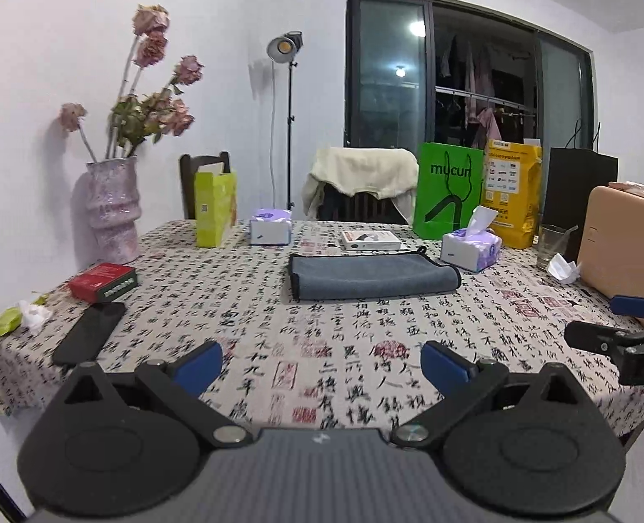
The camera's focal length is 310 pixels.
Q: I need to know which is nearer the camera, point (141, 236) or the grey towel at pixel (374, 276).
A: grey towel at pixel (374, 276)
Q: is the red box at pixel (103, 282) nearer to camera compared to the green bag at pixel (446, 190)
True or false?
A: true
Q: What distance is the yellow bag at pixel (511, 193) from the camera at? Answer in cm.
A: 75.2
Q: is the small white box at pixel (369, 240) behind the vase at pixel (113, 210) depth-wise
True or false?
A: true
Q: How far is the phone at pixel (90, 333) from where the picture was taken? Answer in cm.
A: 33.7
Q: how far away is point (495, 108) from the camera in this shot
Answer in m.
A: 2.684
